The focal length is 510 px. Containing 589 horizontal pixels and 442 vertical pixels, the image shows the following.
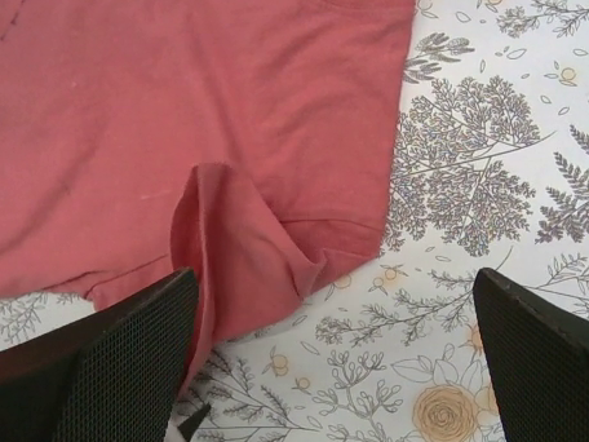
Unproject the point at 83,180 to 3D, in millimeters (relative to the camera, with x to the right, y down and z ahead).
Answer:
(-138, -27, 346)

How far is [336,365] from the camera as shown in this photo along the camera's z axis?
12.48 inches

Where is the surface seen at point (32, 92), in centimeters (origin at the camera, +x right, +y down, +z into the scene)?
(-17.4, -8.6, 35.1)

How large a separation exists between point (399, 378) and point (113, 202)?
215mm

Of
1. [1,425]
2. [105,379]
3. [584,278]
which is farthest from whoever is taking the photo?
[584,278]

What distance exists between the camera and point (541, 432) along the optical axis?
3.82 inches

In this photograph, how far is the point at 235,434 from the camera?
0.33 m

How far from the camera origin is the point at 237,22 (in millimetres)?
320

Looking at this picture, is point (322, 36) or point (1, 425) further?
point (322, 36)

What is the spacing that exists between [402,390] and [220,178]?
16.9 cm

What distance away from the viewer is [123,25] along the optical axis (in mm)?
336

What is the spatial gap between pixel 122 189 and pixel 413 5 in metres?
0.22

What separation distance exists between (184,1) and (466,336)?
0.27 m

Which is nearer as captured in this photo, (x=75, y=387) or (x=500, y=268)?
(x=75, y=387)

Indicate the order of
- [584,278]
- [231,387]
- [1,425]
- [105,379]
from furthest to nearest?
[231,387] > [584,278] > [105,379] > [1,425]

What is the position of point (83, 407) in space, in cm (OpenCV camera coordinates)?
(-3.6, 3.2, 8.9)

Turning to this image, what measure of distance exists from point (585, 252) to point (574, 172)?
4.8 cm

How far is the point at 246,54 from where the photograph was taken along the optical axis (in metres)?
0.32

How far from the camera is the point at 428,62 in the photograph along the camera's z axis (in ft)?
0.98

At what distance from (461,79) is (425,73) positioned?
0.02 m

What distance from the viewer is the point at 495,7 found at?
0.29 m

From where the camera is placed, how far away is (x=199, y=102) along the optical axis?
0.33 meters
